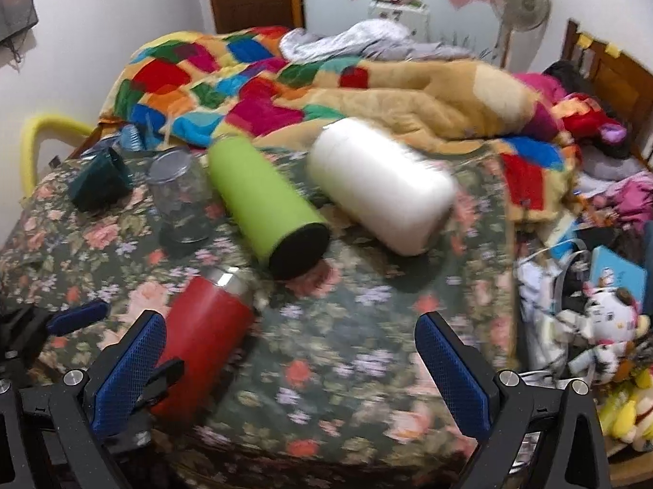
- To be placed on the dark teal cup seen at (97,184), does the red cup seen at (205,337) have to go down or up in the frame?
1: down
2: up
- 2
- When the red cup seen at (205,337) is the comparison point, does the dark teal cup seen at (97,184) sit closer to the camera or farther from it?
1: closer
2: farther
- 2
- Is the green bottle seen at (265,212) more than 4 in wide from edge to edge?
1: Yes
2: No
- 2
